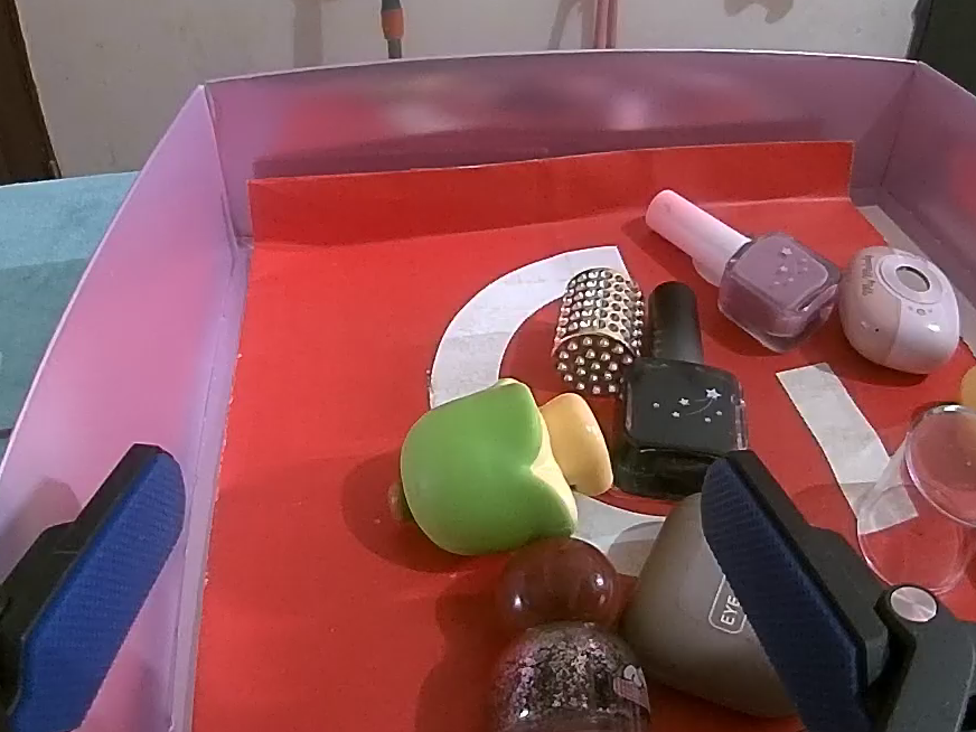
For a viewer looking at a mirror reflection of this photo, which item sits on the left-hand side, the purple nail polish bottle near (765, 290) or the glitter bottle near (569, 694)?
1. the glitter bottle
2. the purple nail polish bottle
2
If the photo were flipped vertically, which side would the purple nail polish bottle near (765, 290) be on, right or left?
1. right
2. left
1
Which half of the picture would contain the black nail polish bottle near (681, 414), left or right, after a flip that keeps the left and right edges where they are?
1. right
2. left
1
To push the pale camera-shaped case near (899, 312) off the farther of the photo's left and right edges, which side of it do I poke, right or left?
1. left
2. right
2
